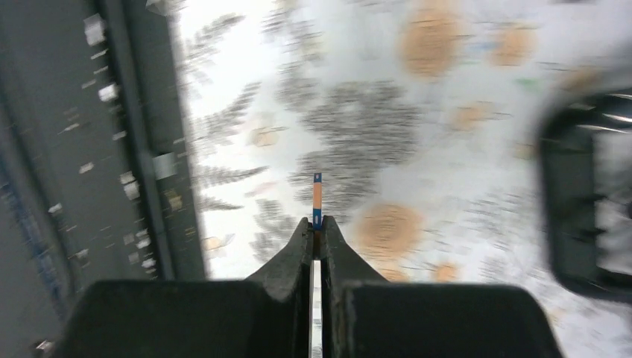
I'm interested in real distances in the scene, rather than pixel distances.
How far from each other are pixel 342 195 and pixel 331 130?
0.04m

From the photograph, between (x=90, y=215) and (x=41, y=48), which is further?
(x=90, y=215)

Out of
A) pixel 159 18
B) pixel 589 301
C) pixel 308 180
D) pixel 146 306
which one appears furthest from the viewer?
pixel 589 301

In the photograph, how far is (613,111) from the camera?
6.03 inches

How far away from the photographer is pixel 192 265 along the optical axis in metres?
0.20

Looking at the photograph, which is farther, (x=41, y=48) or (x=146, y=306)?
(x=41, y=48)

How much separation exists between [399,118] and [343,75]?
0.04 metres

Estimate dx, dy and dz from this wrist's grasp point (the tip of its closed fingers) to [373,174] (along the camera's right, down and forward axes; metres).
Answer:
(0.030, -0.023, 0.028)

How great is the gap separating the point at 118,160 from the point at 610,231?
274 millimetres

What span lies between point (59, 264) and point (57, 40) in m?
0.13

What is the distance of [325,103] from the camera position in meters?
0.16

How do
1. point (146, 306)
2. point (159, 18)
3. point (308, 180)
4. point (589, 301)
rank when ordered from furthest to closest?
point (589, 301) → point (308, 180) → point (159, 18) → point (146, 306)

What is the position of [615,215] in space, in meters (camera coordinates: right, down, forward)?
(0.169, 0.019, 0.182)

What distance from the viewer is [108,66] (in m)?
0.14

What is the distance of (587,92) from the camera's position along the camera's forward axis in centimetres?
16.4

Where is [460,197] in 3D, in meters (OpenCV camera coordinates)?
(0.082, 0.009, 0.187)

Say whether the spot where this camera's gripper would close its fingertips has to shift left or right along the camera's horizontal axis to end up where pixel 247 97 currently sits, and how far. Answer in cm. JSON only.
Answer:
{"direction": "left", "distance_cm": 3.4}

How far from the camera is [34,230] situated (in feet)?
0.58

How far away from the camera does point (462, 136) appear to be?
17.1cm

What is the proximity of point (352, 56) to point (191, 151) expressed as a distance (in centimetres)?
9.3

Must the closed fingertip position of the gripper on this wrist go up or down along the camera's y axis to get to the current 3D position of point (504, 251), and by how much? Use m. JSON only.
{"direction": "down", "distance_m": 0.026}

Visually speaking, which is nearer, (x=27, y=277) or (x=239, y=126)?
(x=239, y=126)

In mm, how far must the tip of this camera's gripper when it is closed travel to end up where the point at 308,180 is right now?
34

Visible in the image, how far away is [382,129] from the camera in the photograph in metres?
0.17

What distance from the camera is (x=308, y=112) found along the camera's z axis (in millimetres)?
160

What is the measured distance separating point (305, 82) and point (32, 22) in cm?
11.8

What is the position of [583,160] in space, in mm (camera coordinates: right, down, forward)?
(131, -11, 158)
